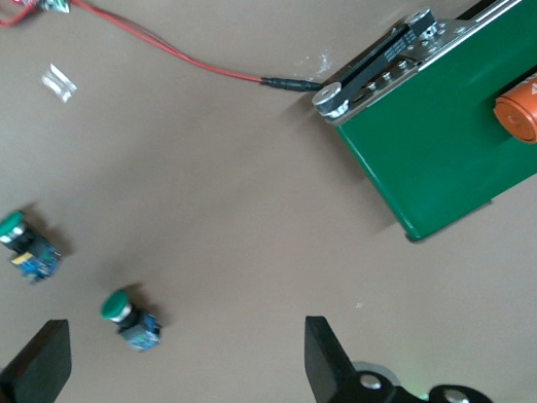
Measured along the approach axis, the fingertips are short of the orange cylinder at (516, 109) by 152 millimeters.
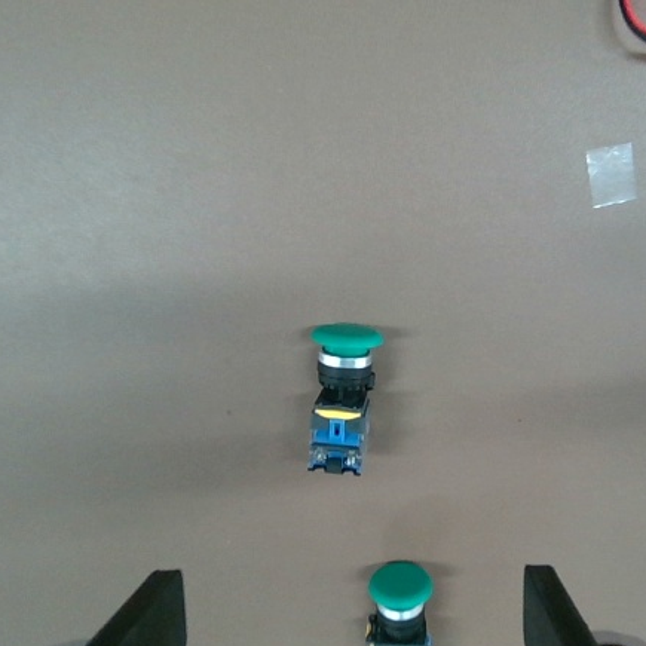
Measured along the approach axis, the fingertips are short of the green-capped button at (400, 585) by 172 millimeters.
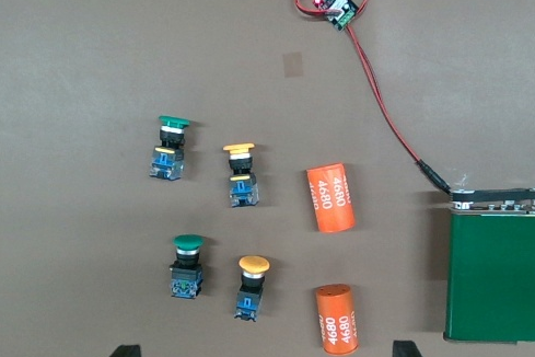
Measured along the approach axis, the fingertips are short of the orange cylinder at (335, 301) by 352 millimeters.
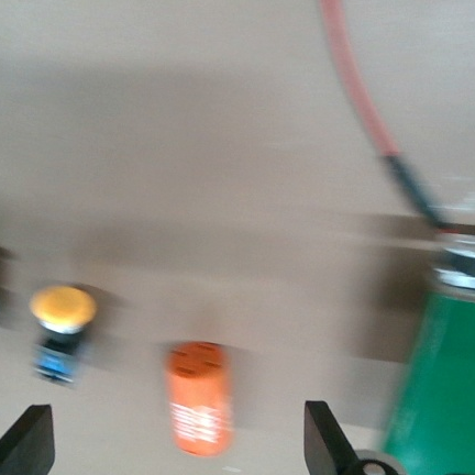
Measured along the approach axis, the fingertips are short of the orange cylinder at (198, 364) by 153 millimeters.
